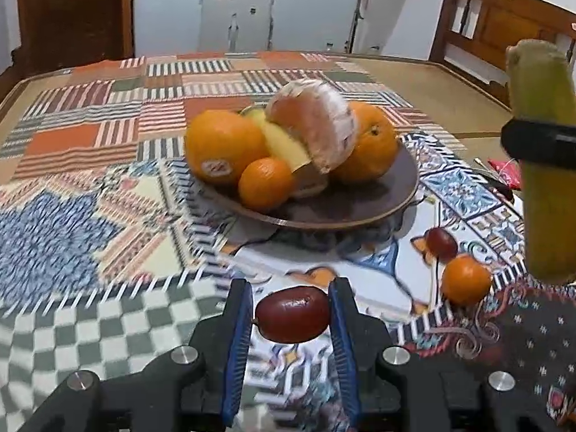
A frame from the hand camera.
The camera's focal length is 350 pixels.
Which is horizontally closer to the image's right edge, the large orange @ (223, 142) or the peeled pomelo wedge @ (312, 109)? the peeled pomelo wedge
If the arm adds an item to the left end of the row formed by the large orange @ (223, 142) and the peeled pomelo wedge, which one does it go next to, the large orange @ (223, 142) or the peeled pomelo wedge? the large orange
